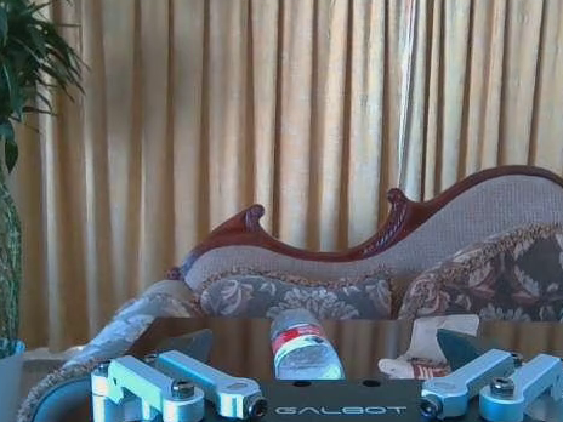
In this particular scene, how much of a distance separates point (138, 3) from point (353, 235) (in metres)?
1.546

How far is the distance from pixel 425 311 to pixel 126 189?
1577 millimetres

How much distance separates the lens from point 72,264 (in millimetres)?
2440

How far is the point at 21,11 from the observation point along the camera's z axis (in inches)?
68.67

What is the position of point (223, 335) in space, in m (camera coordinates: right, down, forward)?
(-0.080, 0.173, 0.660)

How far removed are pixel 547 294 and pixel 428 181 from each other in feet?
3.180

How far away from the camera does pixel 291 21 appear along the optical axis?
236.2cm

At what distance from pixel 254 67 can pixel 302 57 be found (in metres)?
0.243

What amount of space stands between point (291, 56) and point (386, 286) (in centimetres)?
127.5

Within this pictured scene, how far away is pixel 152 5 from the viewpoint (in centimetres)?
234.9

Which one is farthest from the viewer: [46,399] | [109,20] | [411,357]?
[109,20]

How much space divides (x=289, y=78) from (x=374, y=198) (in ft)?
2.399

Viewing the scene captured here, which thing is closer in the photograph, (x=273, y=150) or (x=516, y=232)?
(x=516, y=232)

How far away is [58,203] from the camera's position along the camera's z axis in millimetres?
2405

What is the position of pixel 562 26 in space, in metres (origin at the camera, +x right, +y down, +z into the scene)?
(1.436, -0.948, 2.400)

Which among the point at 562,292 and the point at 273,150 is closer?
the point at 562,292

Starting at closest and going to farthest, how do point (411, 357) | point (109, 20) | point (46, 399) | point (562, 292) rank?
point (411, 357) → point (46, 399) → point (562, 292) → point (109, 20)

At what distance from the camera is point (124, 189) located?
7.986ft

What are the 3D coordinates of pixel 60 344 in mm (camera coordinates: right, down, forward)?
(-1138, 691, 2471)

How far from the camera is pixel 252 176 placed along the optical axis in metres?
2.442

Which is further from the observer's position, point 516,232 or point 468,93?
point 468,93

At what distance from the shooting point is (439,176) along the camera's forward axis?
97.23 inches

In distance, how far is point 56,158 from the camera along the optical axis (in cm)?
239.6
